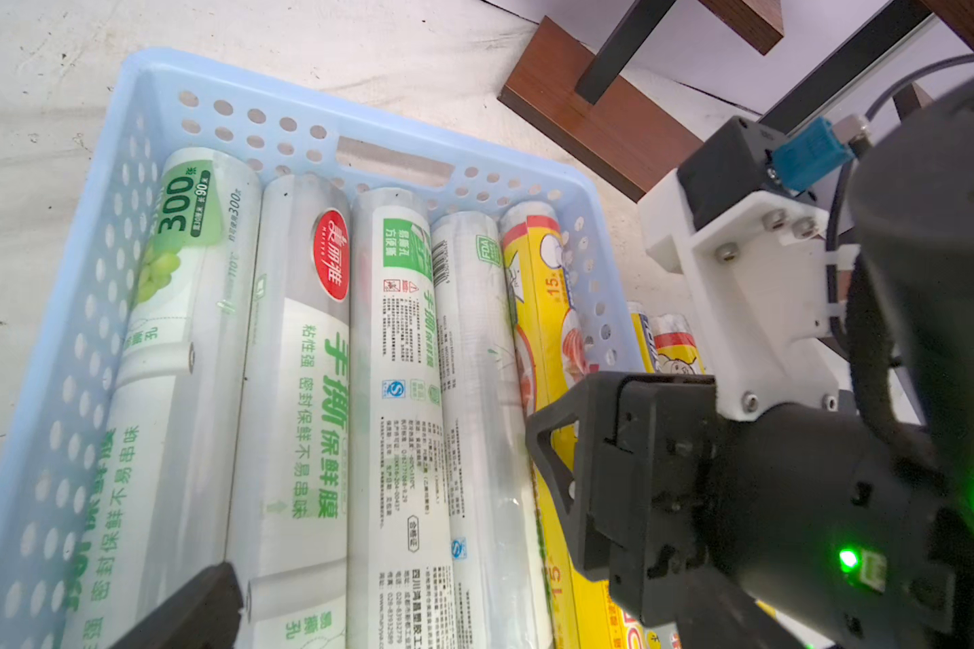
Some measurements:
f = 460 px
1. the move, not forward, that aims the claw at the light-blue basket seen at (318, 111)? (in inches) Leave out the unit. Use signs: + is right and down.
[-3.0, -3.1]
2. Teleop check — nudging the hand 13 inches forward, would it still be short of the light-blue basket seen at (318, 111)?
No
